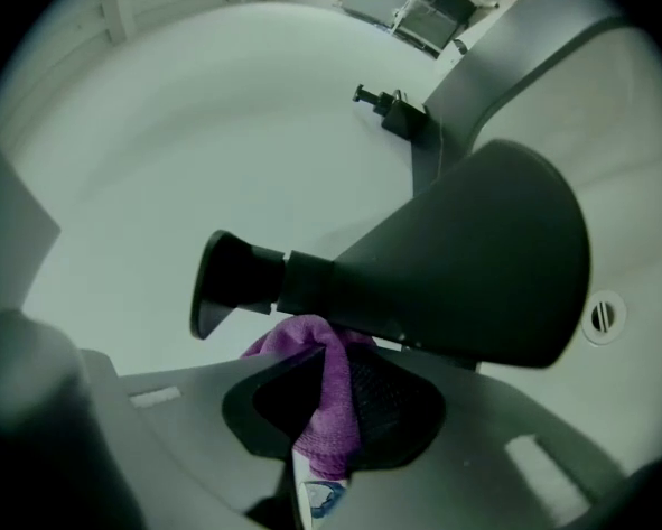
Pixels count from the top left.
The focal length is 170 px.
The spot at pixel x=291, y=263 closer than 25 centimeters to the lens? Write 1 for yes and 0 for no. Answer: 1
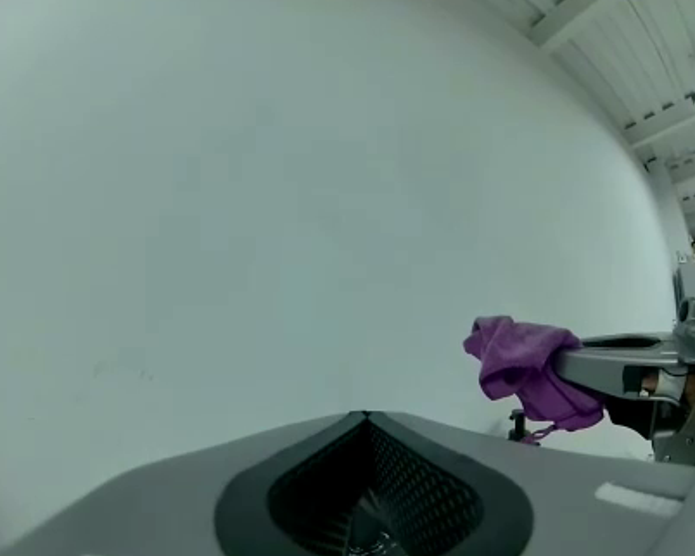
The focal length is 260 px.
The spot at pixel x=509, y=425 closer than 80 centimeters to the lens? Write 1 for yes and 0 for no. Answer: 1
